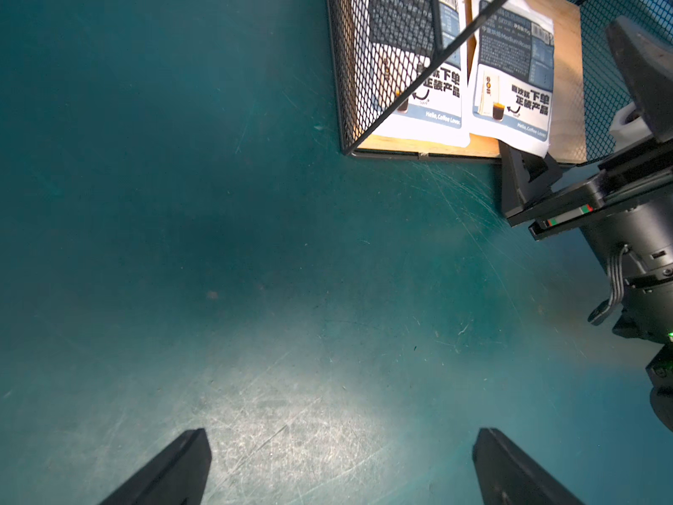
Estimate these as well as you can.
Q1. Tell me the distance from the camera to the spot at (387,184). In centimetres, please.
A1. 21.2

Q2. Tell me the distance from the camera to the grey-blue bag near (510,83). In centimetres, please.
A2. 23.9

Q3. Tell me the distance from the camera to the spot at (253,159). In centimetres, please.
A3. 17.6

